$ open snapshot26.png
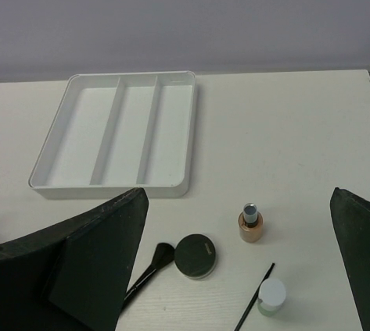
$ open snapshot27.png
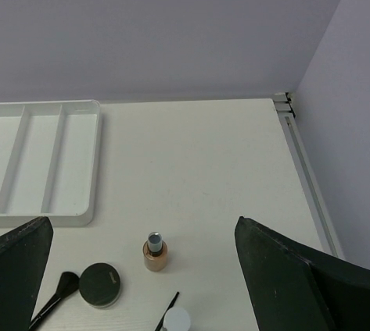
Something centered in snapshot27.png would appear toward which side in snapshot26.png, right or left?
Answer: right
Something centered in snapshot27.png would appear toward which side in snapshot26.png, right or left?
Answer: right
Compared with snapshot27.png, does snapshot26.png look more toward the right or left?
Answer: left
